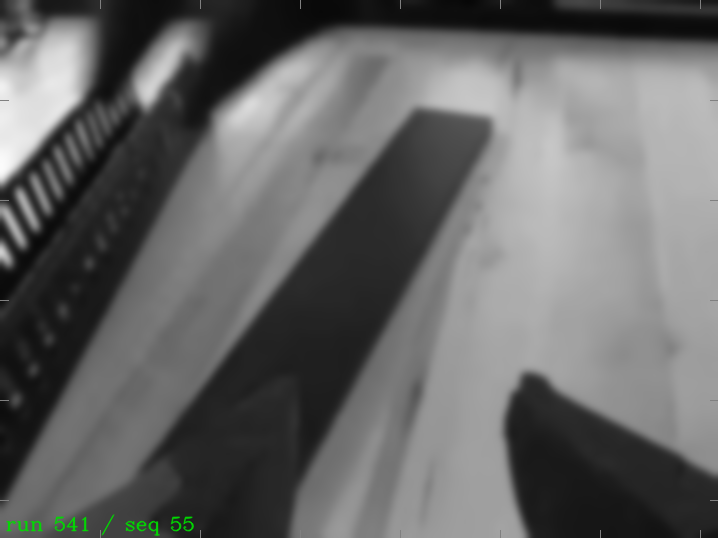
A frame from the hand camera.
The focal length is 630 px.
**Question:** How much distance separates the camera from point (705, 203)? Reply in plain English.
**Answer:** The camera is 33.2 centimetres from point (705, 203).

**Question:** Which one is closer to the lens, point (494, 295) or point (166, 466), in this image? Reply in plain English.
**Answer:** Closer: point (166, 466)

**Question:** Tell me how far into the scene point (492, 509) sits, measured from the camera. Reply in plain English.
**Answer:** I'd estimate 20.4 centimetres.

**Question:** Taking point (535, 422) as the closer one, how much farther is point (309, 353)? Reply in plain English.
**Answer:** Just about 16.7 centimetres.

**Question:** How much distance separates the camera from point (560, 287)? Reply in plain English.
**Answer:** Approximately 28.6 centimetres.

